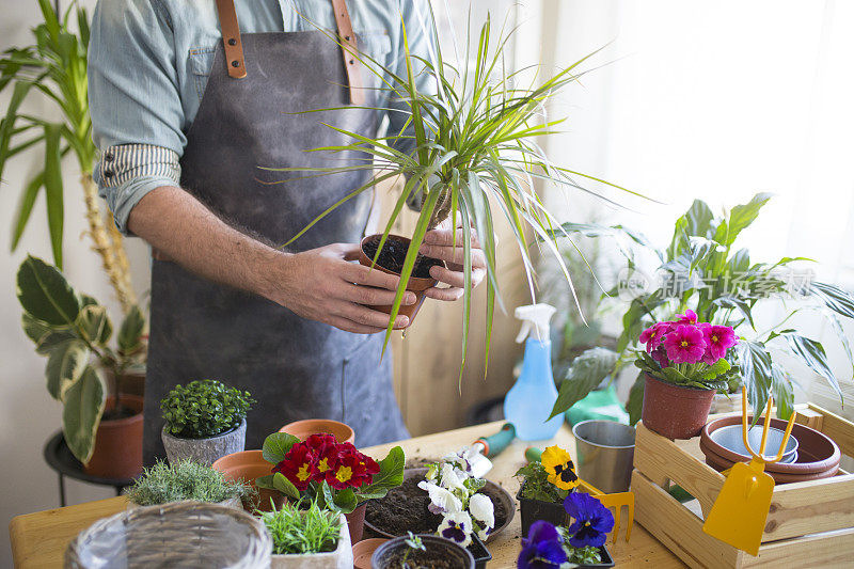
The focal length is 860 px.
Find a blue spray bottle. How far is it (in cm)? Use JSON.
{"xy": [534, 378], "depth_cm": 153.2}
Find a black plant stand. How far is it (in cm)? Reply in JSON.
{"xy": [74, 467], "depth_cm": 187.4}
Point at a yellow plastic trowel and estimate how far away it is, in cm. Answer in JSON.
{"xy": [745, 492], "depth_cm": 99.7}
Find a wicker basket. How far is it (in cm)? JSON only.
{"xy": [172, 538], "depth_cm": 81.9}
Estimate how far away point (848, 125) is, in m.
1.324
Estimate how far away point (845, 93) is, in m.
1.323
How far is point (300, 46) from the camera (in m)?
1.400
